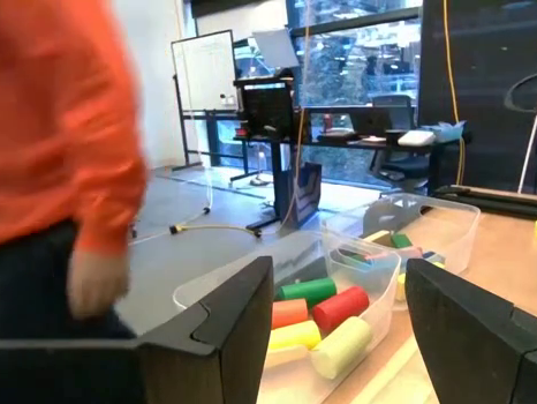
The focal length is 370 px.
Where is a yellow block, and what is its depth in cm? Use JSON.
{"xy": [343, 345], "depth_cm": 32.9}
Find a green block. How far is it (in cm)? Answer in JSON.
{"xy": [402, 238], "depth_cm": 57.9}
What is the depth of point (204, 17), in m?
4.38
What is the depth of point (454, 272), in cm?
50.1
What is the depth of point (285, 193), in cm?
315.6
